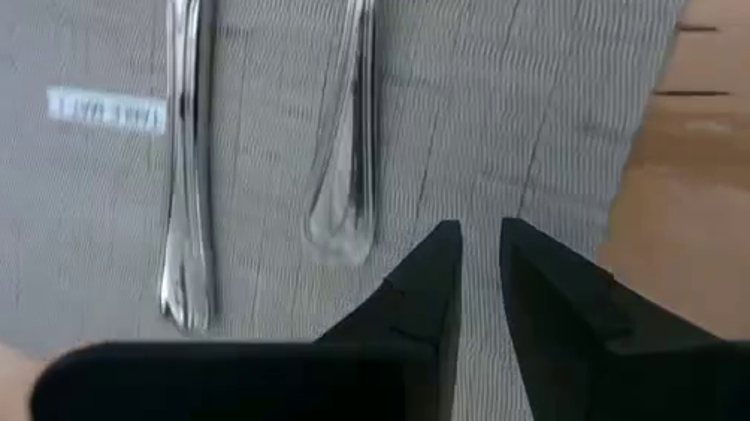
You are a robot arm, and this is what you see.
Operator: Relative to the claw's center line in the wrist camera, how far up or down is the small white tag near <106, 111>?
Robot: 1.8 cm up.
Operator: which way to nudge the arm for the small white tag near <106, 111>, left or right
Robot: Left.
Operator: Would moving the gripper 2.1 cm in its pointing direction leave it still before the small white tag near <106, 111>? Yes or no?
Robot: Yes.
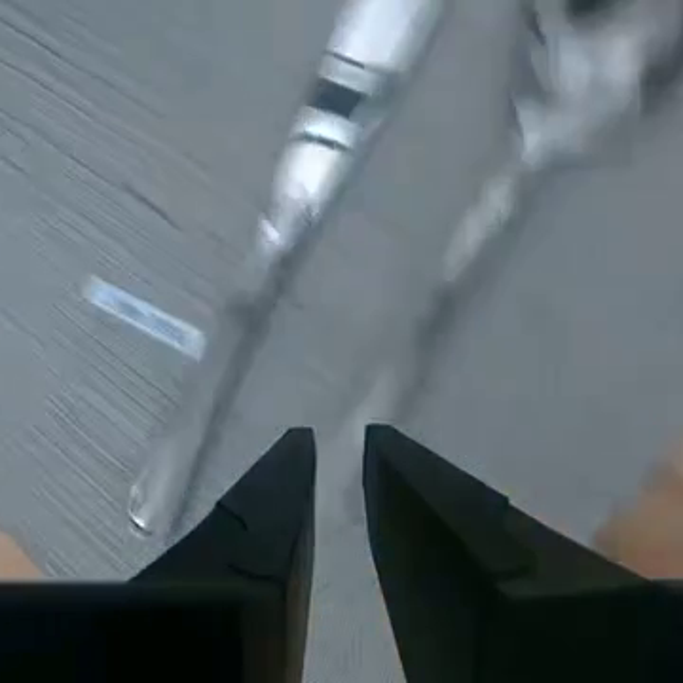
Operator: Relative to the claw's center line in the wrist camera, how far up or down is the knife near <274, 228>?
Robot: 2.5 cm up.
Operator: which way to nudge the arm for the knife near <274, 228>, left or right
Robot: Left.
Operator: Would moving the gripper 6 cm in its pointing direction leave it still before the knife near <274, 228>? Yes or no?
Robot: Yes.
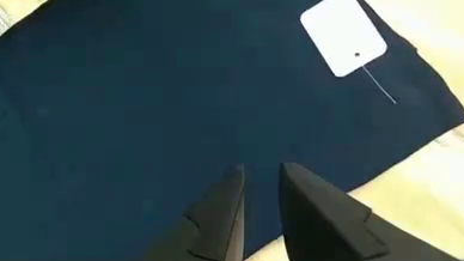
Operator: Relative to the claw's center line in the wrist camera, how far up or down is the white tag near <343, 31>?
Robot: 1.8 cm up.
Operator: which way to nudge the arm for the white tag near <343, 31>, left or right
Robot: Right.
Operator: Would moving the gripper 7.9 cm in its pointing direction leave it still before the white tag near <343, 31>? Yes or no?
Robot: Yes.
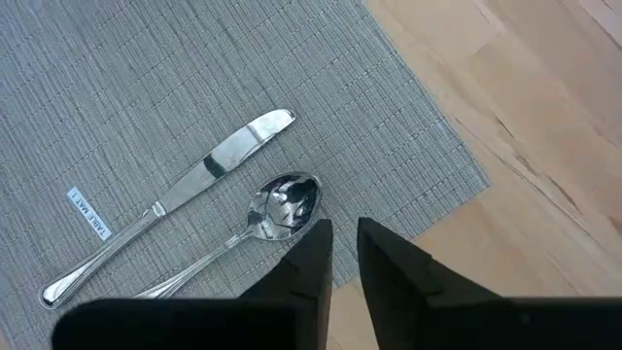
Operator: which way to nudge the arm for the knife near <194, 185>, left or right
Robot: Left.
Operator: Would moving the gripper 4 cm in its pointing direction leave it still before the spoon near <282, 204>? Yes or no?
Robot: Yes.
